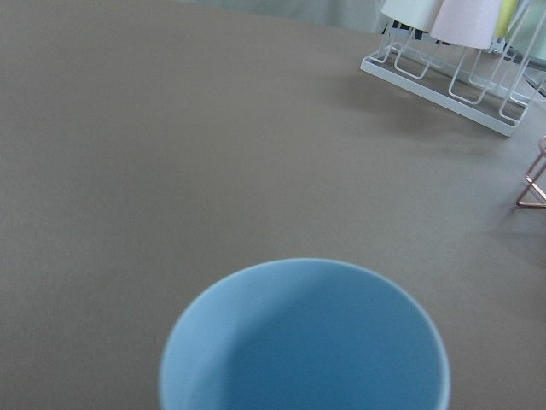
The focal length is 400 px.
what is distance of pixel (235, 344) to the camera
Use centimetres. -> 14.4 cm
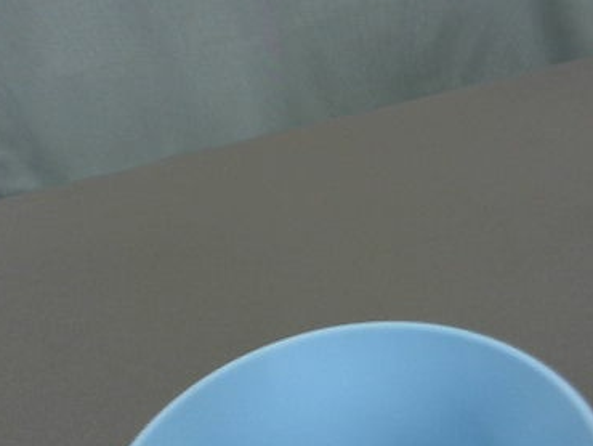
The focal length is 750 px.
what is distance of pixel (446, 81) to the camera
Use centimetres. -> 111.2 cm
